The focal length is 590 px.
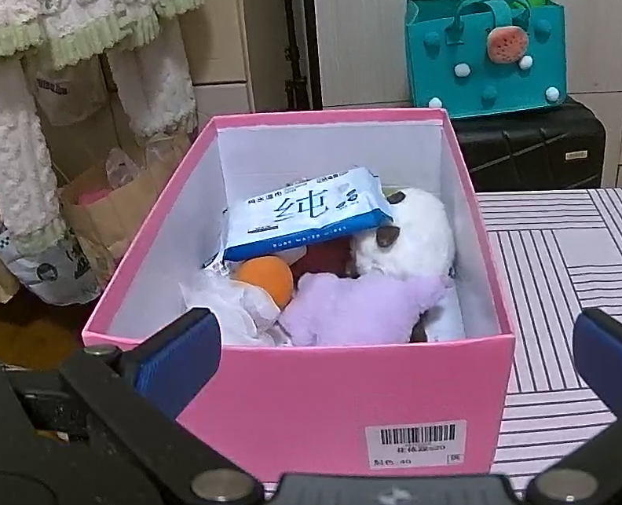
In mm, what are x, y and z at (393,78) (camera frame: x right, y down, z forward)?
(167, -359, 1172)

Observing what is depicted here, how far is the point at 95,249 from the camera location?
115.2cm

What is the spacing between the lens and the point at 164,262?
1.252ft

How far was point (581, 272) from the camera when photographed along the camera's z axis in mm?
442

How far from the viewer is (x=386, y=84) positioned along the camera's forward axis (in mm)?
1179

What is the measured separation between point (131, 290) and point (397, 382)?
0.526ft

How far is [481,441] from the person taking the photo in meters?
0.281

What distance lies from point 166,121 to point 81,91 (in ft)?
0.811

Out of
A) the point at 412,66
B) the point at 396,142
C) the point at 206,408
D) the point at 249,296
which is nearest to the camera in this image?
the point at 206,408

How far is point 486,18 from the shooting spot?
3.028 feet

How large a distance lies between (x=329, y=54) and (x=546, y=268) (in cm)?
82.7

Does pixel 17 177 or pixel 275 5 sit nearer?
pixel 17 177

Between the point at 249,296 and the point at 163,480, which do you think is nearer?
the point at 163,480

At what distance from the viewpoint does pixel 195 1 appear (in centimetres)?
107.6

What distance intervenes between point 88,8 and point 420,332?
792 millimetres

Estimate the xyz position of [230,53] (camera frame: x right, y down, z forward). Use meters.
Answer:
(-0.192, -0.448, 1.279)

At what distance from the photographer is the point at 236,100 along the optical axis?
4.404 ft

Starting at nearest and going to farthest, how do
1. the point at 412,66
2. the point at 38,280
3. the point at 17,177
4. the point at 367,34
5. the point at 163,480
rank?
1. the point at 163,480
2. the point at 17,177
3. the point at 412,66
4. the point at 367,34
5. the point at 38,280

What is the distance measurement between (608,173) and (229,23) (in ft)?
3.145

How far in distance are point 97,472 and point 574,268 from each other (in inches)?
17.79

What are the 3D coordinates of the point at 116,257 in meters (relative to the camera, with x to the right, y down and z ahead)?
(-0.391, 0.016, 1.136)

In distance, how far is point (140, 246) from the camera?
34.4cm

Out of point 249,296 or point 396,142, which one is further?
point 396,142
